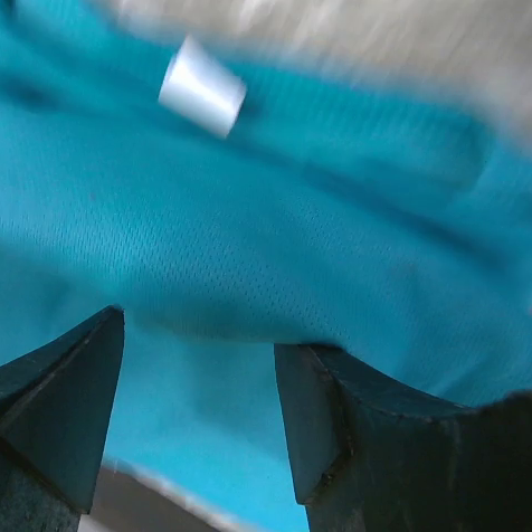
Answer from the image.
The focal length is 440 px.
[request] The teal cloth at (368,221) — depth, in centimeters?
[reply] Approx. 12.8 cm
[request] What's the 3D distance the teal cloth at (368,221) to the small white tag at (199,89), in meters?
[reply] Approx. 0.065 m
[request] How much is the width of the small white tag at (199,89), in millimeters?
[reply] Approx. 25 mm
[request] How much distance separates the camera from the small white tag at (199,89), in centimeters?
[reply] Approx. 13.4 cm
